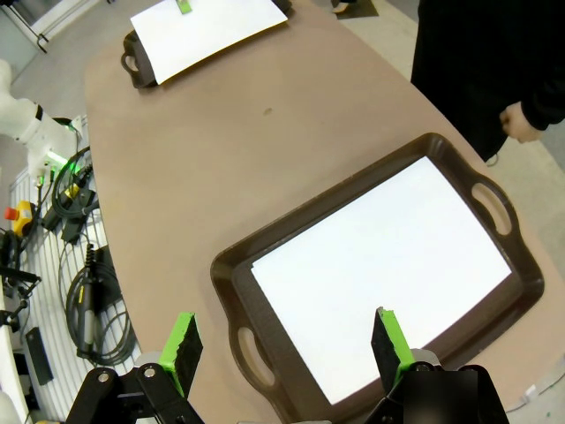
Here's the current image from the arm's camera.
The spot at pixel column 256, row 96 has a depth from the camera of 54.3cm.
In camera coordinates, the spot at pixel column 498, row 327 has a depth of 32.8cm.
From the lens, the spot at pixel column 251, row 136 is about 51.5cm away.
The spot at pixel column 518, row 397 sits 29.8cm from the camera.
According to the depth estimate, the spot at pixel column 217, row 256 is 42.1cm from the camera.
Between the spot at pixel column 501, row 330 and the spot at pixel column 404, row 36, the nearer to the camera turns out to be the spot at pixel column 501, row 330.
